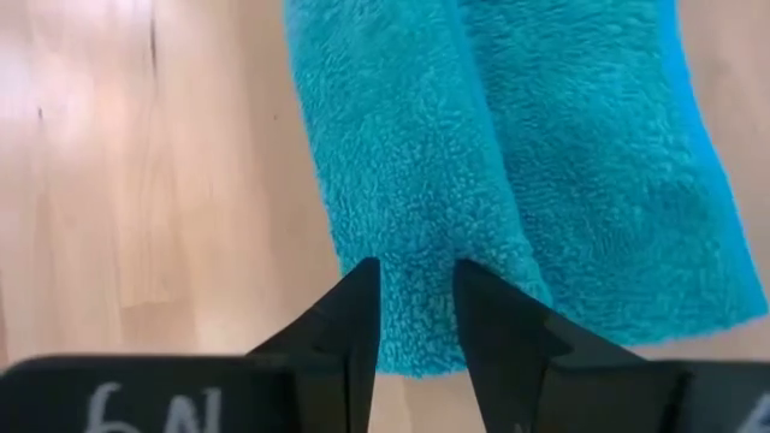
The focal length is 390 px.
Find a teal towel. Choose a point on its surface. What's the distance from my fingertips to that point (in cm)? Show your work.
Where the fingertips would meet: pixel (422, 283), depth ≈ 10.9 cm
Teal towel: pixel (514, 155), depth ≈ 11.6 cm
Forward = object depth − fingertip depth = 11.6 − 10.9 = 0.7 cm
Right of the fingertips ≈ 2.8 cm
Down from the fingertips ≈ -3.7 cm
Distance = √(forward² + right² + down²) = √(0.7² + 2.8² + (-3.7)²) = 4.7 cm
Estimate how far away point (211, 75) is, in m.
0.17
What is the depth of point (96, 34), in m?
0.20
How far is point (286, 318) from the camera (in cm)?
15.4
